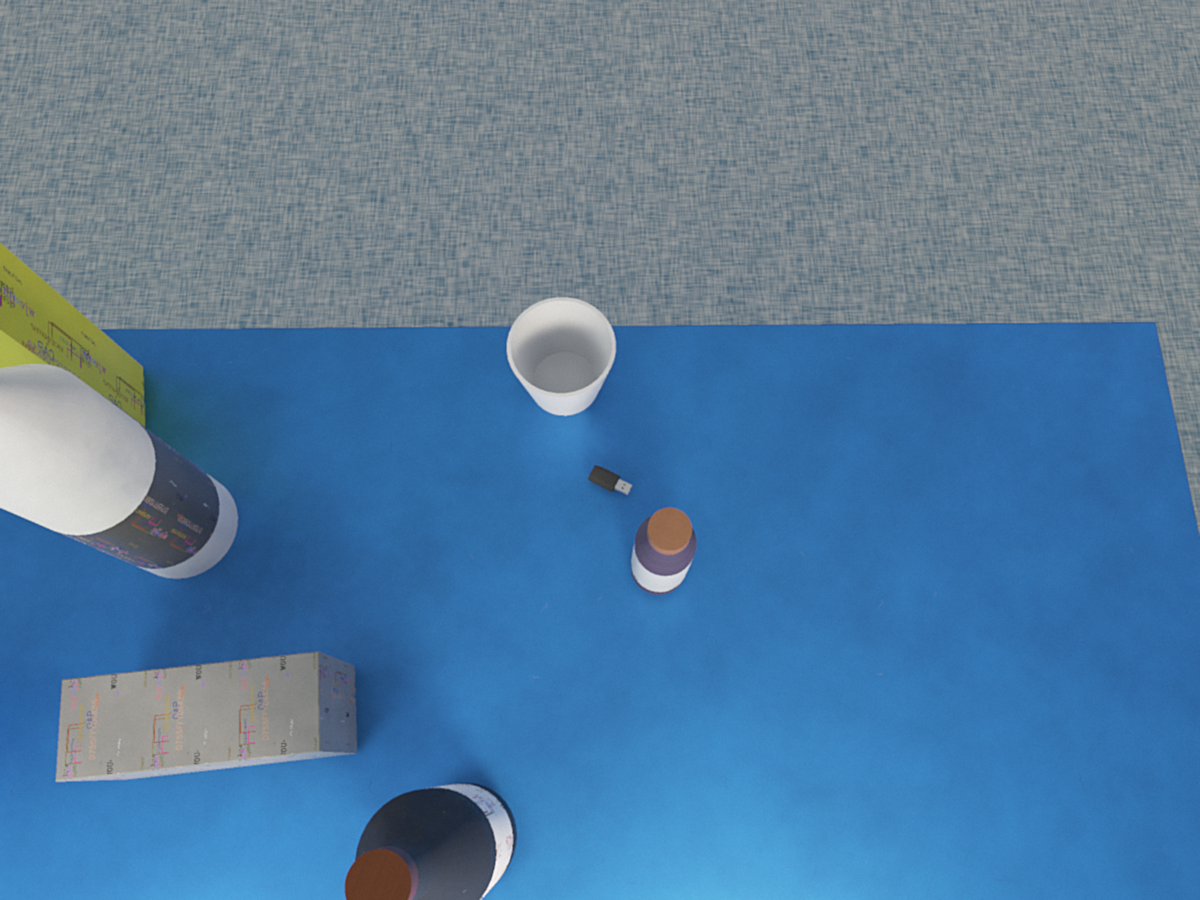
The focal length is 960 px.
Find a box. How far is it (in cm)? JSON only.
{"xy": [206, 717], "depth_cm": 64.2}
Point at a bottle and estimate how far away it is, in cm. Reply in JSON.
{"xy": [663, 551], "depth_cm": 65.2}
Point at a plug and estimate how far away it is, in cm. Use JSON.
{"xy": [608, 480], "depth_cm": 78.9}
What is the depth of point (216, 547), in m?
0.76
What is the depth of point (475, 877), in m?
0.52
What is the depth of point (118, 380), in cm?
77.8
